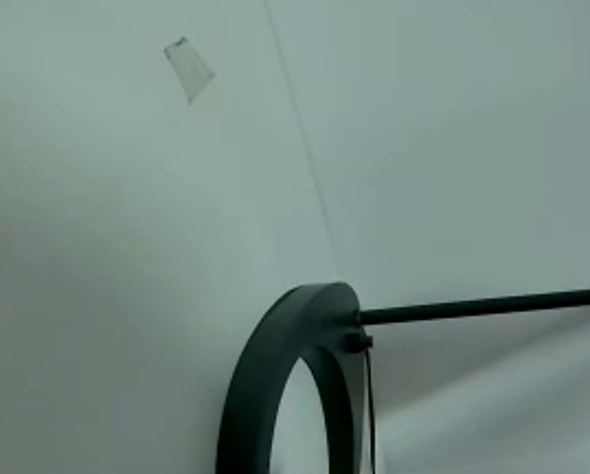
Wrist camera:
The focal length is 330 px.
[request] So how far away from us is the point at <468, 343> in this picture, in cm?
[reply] 29
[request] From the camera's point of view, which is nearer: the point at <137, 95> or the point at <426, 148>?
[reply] point at <137, 95>
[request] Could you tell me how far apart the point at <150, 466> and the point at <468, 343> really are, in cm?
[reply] 32
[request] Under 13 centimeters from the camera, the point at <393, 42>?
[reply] no
